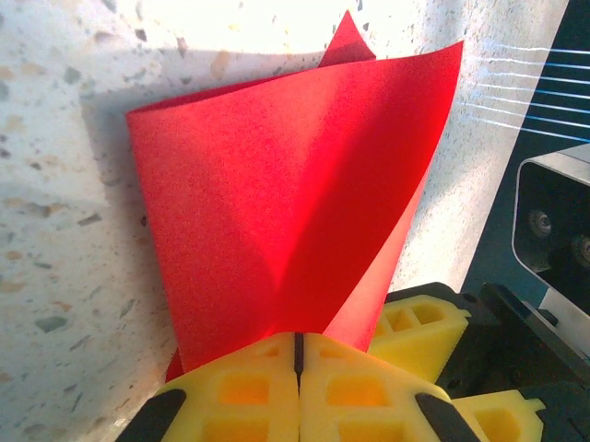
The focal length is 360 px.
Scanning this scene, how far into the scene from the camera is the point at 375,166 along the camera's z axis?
0.103 m

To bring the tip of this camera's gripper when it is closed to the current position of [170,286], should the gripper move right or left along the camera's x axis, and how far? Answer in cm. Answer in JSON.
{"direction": "left", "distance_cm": 2.5}

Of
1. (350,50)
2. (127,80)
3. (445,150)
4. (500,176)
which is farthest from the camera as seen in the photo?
(500,176)

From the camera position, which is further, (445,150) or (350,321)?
(445,150)

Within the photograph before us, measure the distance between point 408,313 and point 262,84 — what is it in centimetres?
10.3

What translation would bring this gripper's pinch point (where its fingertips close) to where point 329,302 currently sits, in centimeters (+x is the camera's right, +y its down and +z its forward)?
(0.9, -1.1, 0.9)

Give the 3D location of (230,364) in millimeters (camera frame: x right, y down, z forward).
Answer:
(-13, 29, 72)

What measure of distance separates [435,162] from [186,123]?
0.172 metres

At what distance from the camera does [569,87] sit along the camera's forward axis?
1.662ft

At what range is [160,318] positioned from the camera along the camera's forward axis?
0.075 meters

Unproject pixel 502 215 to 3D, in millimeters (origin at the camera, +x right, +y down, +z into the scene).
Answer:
(340, -9, 583)

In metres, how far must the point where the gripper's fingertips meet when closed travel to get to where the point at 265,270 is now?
0.024

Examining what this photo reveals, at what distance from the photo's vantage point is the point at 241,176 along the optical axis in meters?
0.073

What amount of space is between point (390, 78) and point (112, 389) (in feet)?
0.330

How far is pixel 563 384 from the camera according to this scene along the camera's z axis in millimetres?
105

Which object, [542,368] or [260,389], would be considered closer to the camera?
[260,389]

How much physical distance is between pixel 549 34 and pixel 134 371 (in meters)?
0.517

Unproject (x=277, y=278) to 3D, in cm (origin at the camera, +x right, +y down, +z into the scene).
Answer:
(-0.5, 1.5, 9.1)

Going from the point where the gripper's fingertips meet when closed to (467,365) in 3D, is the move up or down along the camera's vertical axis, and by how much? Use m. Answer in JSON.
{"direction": "down", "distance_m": 0.022}

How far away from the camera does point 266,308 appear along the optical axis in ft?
0.300

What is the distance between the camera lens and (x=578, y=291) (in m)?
0.108

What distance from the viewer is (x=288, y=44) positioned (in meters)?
0.077

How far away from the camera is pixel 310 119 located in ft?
0.273

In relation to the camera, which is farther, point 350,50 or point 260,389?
point 350,50

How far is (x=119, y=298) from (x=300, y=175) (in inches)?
1.85

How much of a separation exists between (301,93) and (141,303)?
5.5 cm

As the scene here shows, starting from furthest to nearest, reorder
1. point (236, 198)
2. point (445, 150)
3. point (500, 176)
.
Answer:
point (500, 176) → point (445, 150) → point (236, 198)
